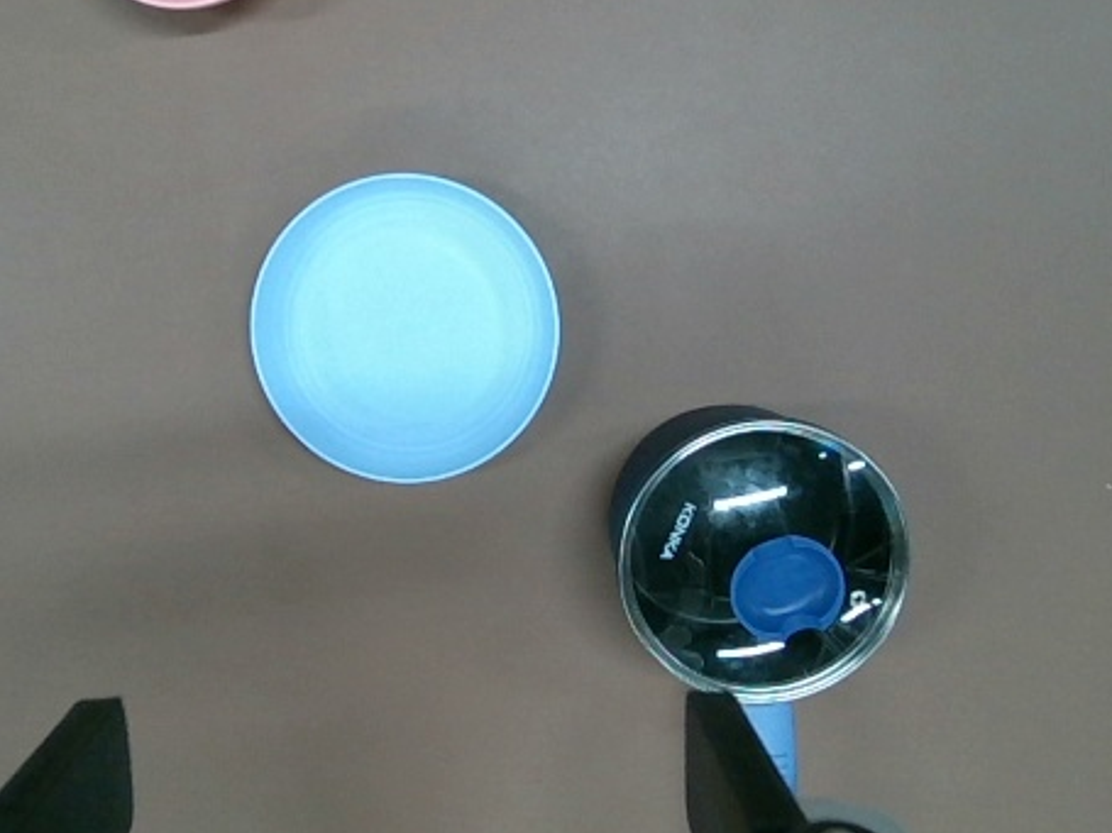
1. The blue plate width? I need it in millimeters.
199 mm
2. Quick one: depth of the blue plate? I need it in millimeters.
628 mm
